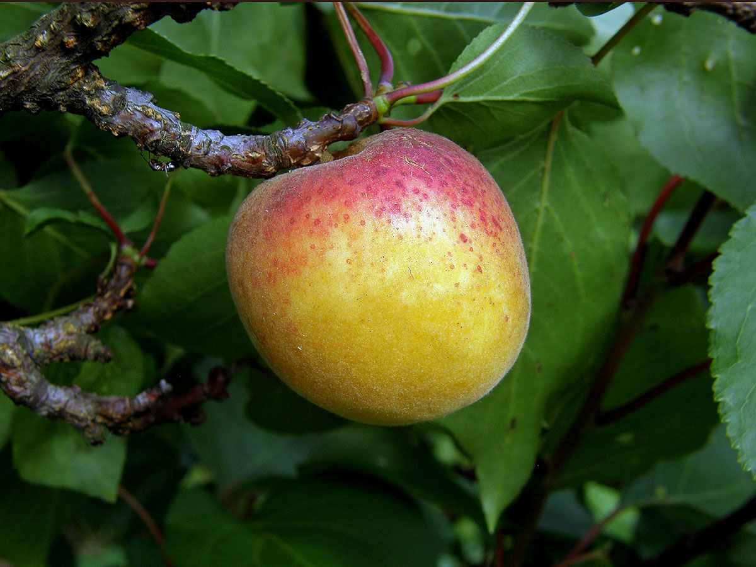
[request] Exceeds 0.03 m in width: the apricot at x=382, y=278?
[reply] yes
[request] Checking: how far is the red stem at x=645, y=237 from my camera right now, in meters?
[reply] 0.207 m
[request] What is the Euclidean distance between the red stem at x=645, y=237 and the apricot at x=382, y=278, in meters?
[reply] 0.089 m
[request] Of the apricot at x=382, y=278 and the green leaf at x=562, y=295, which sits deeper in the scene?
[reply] the green leaf
